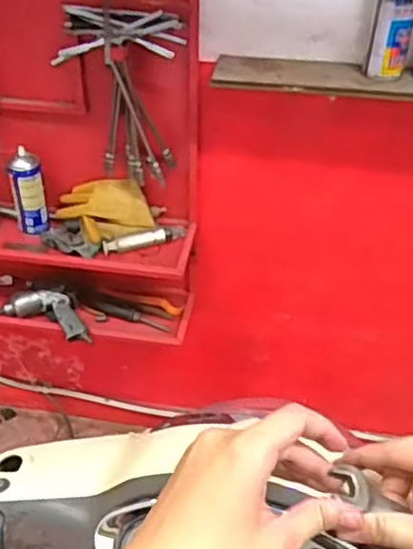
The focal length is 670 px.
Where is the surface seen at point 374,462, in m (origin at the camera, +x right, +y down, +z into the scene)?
(0.102, 0.114, 0.403)

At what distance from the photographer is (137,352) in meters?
1.69

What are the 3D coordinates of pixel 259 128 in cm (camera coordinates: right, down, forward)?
(9.5, -26.2, 126.0)

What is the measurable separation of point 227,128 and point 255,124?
5.2cm

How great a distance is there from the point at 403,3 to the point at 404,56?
0.08 metres

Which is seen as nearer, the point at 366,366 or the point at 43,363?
the point at 366,366

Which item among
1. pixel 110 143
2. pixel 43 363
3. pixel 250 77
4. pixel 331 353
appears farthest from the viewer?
pixel 43 363

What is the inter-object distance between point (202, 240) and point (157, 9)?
1.581ft

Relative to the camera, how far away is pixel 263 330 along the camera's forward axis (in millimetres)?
1564

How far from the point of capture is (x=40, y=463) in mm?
484

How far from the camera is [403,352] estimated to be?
1.53 metres

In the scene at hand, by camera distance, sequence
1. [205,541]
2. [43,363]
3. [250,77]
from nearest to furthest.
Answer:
[205,541]
[250,77]
[43,363]

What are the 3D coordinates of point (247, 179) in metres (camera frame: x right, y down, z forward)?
(0.078, -0.182, 1.345)

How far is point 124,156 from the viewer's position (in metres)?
1.26

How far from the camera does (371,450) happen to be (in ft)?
1.32

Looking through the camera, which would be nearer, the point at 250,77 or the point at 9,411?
the point at 250,77

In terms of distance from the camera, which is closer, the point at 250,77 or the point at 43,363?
the point at 250,77

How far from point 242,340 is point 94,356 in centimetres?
40.2

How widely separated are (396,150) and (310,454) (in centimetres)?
97.2

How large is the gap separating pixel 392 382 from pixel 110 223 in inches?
29.67

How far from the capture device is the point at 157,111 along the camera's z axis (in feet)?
4.13

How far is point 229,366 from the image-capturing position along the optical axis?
162.5 centimetres

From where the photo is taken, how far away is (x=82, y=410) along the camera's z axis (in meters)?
1.84
